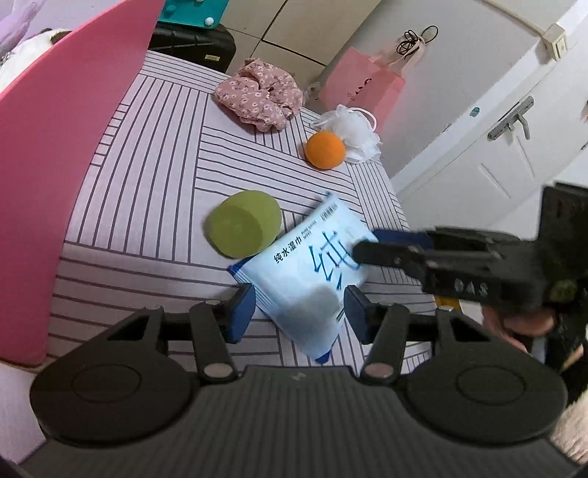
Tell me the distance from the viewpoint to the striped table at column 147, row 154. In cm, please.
Its depth is about 17.8 cm.
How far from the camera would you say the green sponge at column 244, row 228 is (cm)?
16.0 cm, roughly.
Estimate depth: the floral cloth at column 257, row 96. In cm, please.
The floral cloth at column 257, row 96 sits about 24.0 cm away.
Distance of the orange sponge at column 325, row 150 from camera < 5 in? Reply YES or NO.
NO
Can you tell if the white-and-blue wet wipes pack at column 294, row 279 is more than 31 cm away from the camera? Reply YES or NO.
NO
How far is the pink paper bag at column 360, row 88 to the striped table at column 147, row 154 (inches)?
I get 33.7 in.
